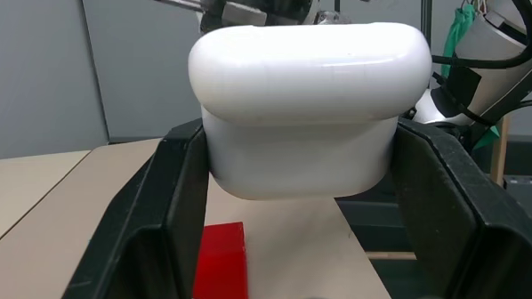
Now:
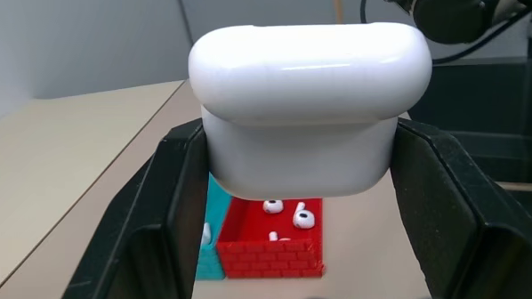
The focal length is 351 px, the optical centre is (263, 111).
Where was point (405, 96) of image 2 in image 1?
on the gripper
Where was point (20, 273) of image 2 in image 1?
out of view
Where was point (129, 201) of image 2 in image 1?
on the gripper
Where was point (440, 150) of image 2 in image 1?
on the gripper
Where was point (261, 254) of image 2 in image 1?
out of view
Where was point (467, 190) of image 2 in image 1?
on the gripper
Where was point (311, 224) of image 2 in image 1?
out of view
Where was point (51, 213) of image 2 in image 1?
out of view
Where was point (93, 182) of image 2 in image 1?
out of view
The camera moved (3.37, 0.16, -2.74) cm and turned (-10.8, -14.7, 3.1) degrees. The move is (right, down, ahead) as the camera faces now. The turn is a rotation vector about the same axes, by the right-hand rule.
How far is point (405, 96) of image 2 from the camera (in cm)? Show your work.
Same point in image 1: it moves with the camera, so can't triangulate
Depth by eye ≈ 7.1 cm
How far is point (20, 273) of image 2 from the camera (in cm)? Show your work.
Same point in image 1: out of view, so can't triangulate
Depth by eye ≈ 31.9 cm
